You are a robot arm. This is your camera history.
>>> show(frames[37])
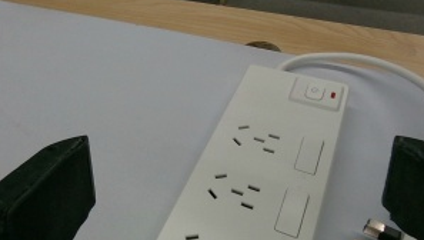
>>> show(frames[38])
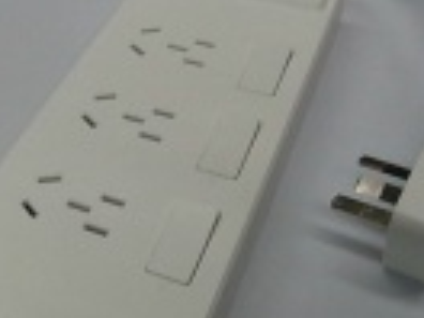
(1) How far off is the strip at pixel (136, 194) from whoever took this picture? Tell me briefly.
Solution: Depth: 0.224 m.
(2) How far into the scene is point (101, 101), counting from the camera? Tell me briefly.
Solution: About 0.253 m from the camera.
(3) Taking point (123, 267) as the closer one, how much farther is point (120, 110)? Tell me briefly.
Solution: Around 0.046 m deeper.
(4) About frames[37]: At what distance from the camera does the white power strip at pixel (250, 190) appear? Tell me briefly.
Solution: Close to 0.197 m.
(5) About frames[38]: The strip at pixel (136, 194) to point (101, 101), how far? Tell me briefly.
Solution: I get 0.047 m.
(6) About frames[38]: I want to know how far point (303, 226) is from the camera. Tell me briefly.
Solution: It's roughly 0.252 m from the lens.
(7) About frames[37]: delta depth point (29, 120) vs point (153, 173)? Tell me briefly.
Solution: Close to 0.048 m.
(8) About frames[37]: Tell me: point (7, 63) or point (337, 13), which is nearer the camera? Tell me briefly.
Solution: Point (7, 63), by the look of it.
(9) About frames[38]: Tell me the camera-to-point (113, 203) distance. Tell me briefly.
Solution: 0.220 m, roughly.
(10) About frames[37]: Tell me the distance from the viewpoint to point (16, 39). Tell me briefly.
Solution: Close to 0.378 m.
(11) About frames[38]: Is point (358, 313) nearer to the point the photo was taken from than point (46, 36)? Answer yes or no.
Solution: Yes
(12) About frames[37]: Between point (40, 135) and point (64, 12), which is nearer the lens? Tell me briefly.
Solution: Point (40, 135) is nearer.
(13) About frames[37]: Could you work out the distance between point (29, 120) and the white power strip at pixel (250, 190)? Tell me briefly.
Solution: The distance is about 0.221 m.
